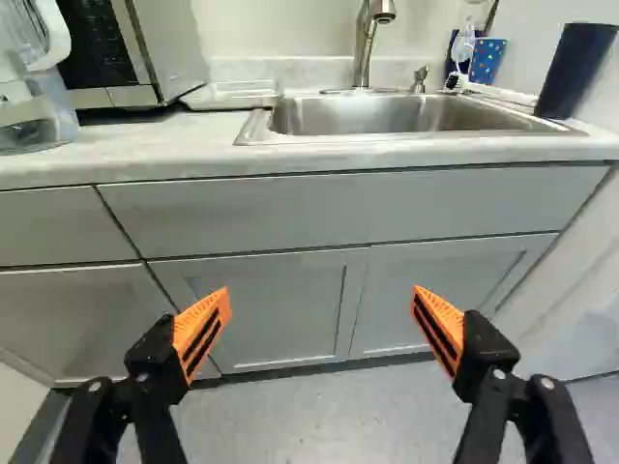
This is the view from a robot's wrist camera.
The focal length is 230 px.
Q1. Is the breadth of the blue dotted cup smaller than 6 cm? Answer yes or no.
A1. no

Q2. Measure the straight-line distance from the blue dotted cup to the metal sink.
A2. Estimated: 31.2 cm.

